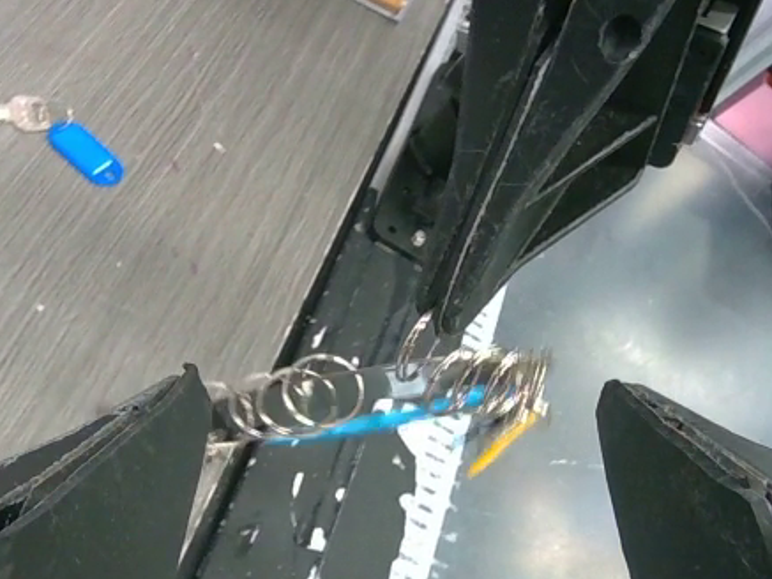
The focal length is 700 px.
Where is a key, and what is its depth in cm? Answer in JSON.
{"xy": [29, 113], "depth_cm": 40.9}
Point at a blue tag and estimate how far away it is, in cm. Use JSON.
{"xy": [69, 138], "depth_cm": 41.2}
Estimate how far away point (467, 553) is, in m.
0.438
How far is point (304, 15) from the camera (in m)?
0.547
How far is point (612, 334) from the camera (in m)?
0.577
